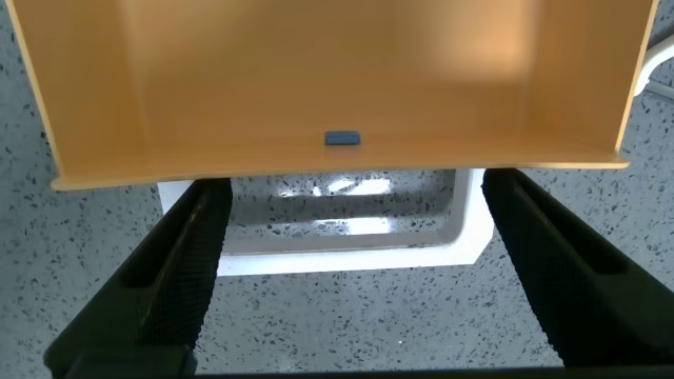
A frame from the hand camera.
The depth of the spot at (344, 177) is 18.3 centimetres.
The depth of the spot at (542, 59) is 15.2 centimetres.
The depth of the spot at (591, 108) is 13.0 centimetres.
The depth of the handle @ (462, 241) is 18.5 centimetres.
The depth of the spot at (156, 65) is 14.8 centimetres.
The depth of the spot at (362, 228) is 19.3 centimetres.
